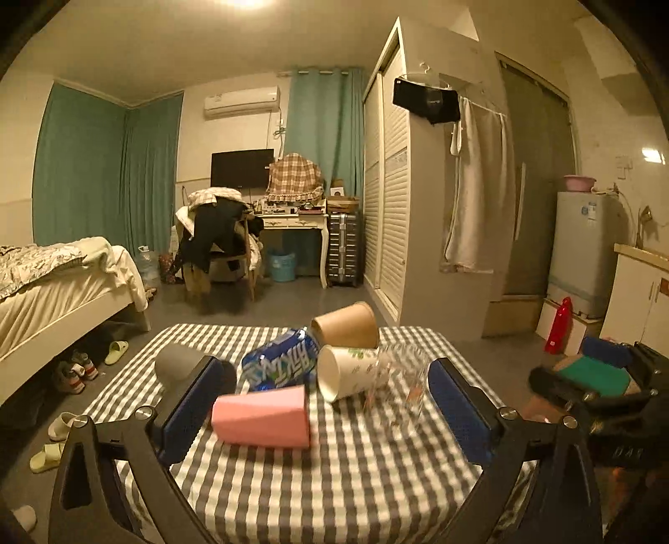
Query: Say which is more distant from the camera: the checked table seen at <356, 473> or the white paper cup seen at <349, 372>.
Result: It would be the white paper cup.
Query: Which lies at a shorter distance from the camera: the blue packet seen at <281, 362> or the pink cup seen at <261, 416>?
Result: The pink cup is nearer.
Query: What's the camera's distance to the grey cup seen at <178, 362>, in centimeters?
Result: Maybe 27cm.
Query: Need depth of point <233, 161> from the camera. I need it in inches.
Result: Roughly 100in from the viewpoint.
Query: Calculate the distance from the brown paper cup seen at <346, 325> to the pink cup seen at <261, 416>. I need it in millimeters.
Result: Close to 208mm.
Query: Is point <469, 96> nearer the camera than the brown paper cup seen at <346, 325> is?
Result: No.
